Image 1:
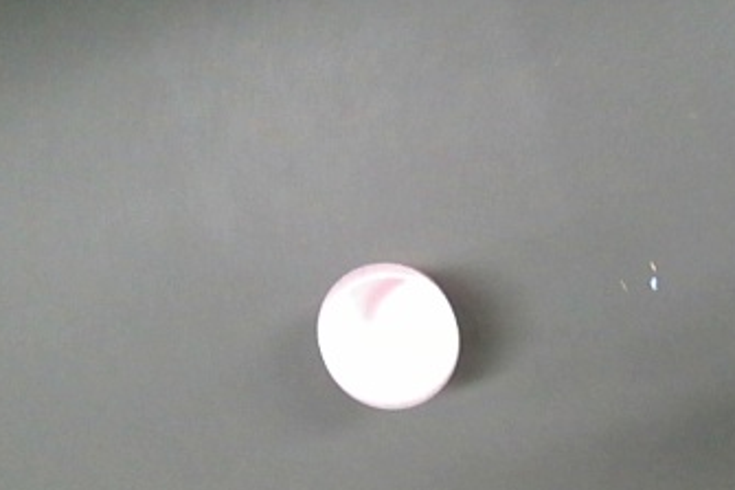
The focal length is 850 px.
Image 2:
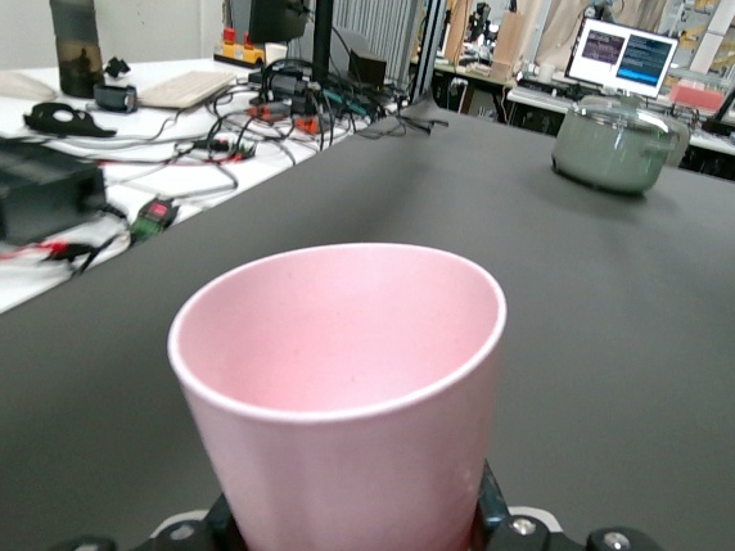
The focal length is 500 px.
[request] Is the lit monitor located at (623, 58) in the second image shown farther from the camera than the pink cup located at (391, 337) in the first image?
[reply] yes
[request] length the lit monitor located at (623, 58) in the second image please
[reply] ~51.1 cm
